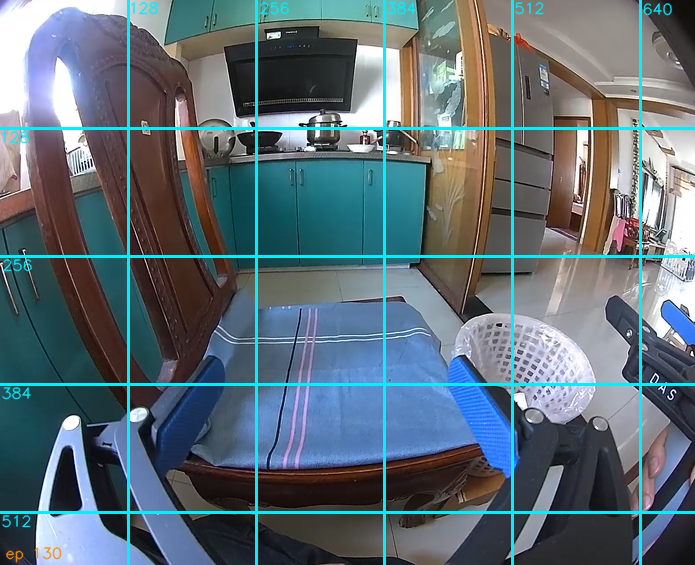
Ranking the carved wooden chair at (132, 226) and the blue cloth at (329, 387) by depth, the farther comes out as the blue cloth.
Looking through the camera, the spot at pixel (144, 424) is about 5.6cm away.
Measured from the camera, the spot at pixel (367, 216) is 176.0cm away.
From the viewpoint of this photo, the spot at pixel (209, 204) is 49.9cm away.
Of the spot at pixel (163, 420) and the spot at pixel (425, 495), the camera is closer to the spot at pixel (163, 420).
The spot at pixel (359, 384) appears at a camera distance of 41.2cm.
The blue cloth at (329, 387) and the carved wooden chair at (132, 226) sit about 36.1cm from each other.
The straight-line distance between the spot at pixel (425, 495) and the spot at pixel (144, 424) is 48.4cm.
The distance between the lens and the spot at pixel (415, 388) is 39.5cm.
